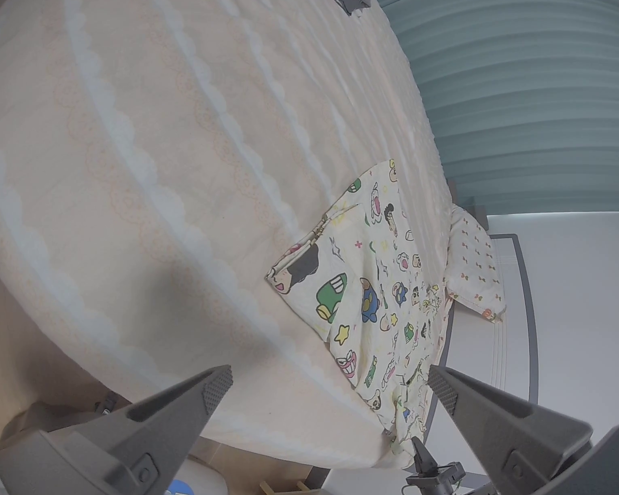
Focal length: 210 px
shallower of point column 403, row 138 and point column 285, row 354: point column 285, row 354
measured distance point column 403, row 138 to point column 285, row 354: 55.0 centimetres
point column 357, row 329 z-depth: 22.8 centimetres
